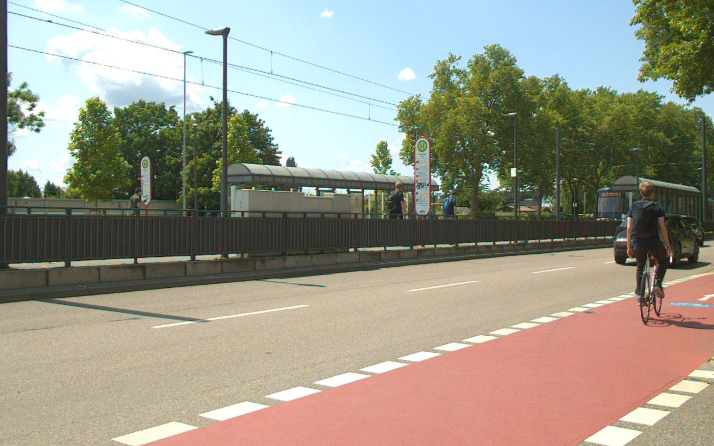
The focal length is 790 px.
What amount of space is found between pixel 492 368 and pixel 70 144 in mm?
47231

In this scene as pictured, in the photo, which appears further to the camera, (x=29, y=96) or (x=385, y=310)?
(x=29, y=96)

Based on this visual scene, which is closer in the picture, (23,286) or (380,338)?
(380,338)

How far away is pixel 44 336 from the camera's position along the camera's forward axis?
8.86m

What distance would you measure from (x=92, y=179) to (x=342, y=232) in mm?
32968

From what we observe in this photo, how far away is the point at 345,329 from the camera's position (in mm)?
9753

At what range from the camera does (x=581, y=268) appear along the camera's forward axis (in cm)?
2085

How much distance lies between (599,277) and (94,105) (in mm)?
40070

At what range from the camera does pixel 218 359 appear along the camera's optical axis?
773cm

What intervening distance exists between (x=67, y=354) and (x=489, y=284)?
982 centimetres

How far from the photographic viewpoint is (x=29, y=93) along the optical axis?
5865cm

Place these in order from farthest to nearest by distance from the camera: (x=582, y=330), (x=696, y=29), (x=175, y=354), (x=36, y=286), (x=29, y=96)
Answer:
1. (x=29, y=96)
2. (x=696, y=29)
3. (x=36, y=286)
4. (x=582, y=330)
5. (x=175, y=354)

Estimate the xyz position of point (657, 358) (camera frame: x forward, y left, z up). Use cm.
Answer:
(814, -308, -133)

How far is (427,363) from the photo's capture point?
7.75m

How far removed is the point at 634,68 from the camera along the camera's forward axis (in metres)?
45.4

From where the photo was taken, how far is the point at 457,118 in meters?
75.7

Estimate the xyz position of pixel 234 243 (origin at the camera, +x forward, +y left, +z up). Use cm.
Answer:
(1645, 254, -40)

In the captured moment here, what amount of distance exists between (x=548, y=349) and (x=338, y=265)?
1048cm

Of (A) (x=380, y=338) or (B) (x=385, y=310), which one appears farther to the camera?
(B) (x=385, y=310)

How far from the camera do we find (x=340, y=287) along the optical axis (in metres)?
14.9

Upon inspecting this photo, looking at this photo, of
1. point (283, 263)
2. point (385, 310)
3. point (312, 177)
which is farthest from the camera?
point (312, 177)

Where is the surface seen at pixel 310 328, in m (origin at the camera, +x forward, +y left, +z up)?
(9.75, 0.58, -1.23)

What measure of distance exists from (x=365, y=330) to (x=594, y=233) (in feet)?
95.3
